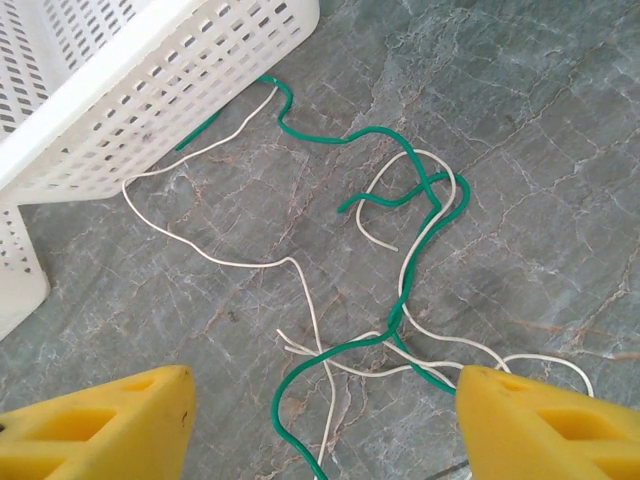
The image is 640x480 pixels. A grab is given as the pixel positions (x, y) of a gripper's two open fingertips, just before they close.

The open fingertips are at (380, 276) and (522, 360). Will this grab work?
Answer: Yes

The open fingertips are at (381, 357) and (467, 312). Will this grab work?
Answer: No

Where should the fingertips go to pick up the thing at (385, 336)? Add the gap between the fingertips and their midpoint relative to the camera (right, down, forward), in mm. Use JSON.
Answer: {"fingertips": [[390, 245], [445, 265]], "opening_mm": 29, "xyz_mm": [47, 9, 196]}

